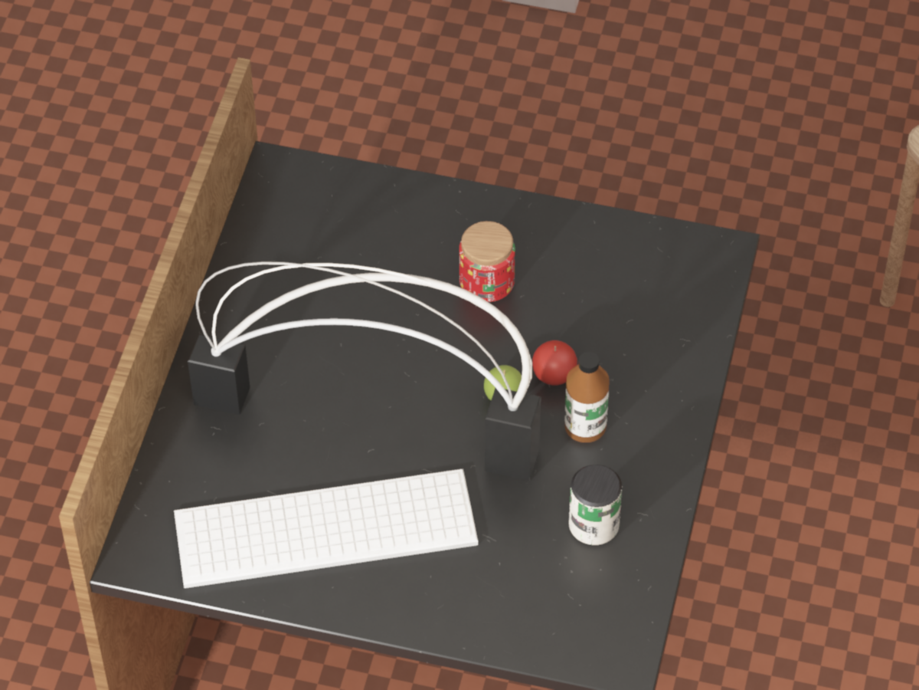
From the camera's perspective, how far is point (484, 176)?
544.4 cm

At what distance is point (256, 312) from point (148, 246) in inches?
47.38

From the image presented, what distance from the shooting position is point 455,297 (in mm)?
4436

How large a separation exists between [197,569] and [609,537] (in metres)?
0.605

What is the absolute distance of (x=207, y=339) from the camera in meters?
4.247

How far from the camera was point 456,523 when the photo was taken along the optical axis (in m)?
4.169

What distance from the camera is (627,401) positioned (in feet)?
14.162

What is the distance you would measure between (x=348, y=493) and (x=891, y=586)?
1.163 m

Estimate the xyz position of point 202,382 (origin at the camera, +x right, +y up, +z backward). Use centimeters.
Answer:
(-38.7, -5.7, -426.0)

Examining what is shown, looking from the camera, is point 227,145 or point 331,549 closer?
point 331,549

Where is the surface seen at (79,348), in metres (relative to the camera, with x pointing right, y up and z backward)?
(-0.700, -0.006, -5.205)

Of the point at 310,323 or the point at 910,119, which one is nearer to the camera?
the point at 310,323

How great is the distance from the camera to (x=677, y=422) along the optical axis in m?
4.292

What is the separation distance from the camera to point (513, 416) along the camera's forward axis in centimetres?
413.0

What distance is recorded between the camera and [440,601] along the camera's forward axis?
410.7 cm

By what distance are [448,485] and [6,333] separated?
1.326m
